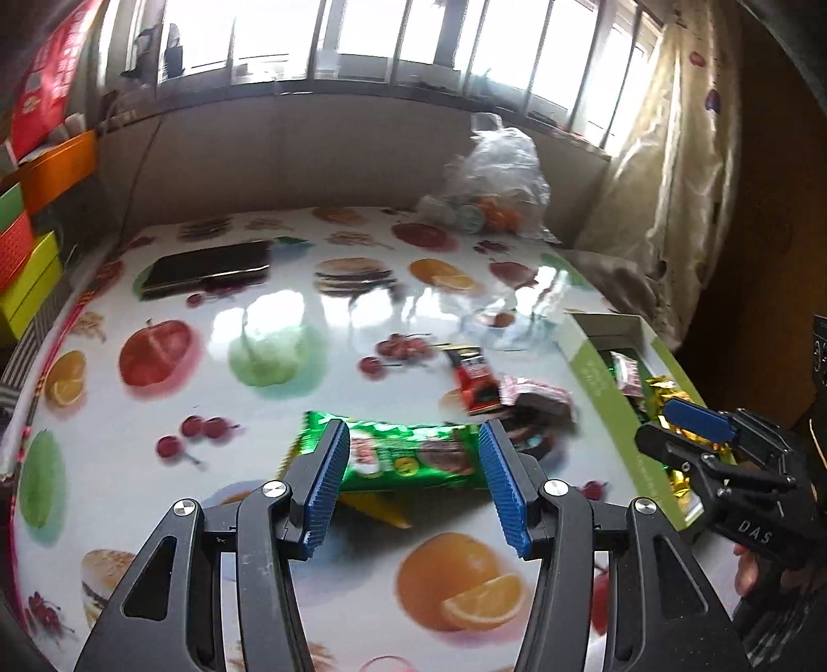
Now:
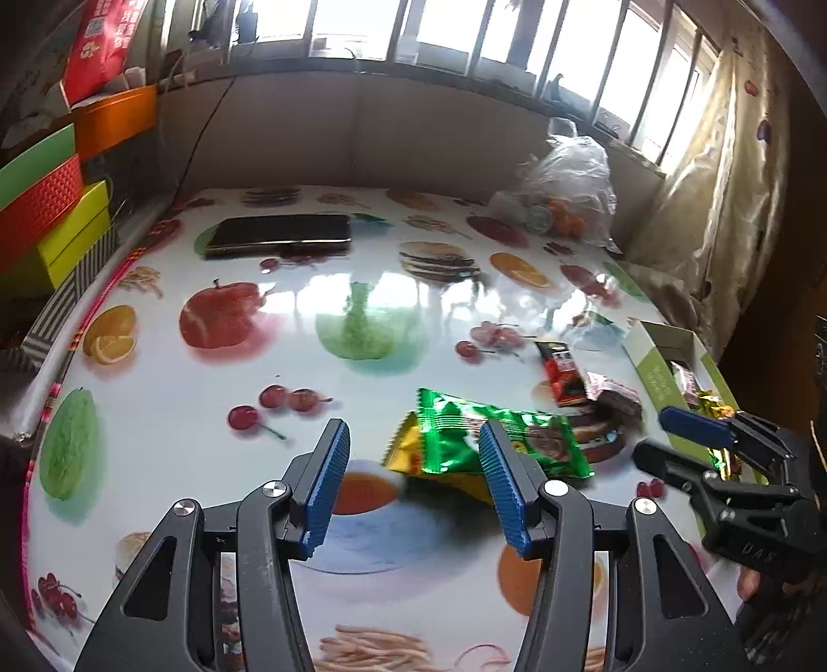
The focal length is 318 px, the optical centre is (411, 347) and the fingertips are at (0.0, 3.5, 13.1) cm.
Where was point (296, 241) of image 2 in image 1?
[219, 274]
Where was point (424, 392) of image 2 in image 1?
[311, 415]
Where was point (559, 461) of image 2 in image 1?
[458, 474]
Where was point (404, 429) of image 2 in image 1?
[294, 451]
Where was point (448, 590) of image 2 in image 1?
[346, 602]
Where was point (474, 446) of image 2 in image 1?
[357, 465]
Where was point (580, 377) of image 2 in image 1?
[494, 381]
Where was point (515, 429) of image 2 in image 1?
[405, 445]
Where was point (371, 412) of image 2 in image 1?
[272, 435]
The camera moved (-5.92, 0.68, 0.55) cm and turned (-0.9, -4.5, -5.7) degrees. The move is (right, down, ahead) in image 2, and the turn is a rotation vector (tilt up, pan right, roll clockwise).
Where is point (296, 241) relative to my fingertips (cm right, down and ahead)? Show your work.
Match in image 1: (219, 274)
Lens distortion: too large to triangulate
Estimated depth ≈ 30.9 cm
Right of the camera ≈ -12.1 cm
Down from the camera ≈ -11.3 cm
From the fingertips = (right, down, depth) − fingertips = (-12.1, -11.3, 30.9) − (0.0, 3.5, 13.1) = (-12.1, -14.8, 17.8) cm
Between the fingers? no
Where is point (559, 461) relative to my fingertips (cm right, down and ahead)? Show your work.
Match in image 1: (458, 474)
Lens distortion: too large to triangulate
Estimated depth ≈ 18.0 cm
Right of the camera ≈ 9.5 cm
Down from the camera ≈ 7.4 cm
From the fingertips = (right, down, depth) − fingertips = (9.5, 7.4, 18.0) − (0.0, 3.5, 13.1) = (9.5, 3.9, 4.9) cm
Between the fingers? no
